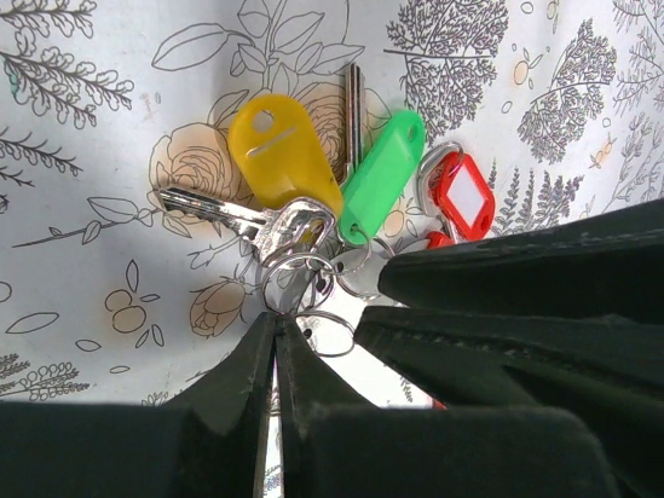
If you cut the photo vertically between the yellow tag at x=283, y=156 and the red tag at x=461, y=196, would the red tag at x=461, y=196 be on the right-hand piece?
Yes.

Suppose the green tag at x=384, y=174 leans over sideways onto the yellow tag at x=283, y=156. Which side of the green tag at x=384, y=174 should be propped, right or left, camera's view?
Left.

